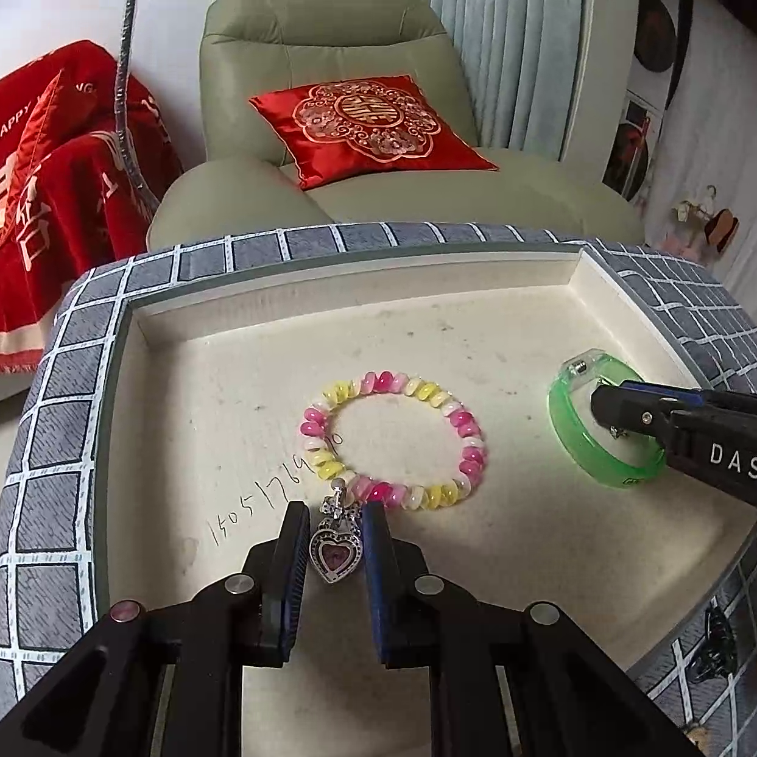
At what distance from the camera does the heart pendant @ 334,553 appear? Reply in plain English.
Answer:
12.3 centimetres, roughly.
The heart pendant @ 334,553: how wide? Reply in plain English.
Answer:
Around 1.8 centimetres, I'd say.
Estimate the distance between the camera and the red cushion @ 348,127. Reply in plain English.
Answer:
56.3 centimetres from the camera.
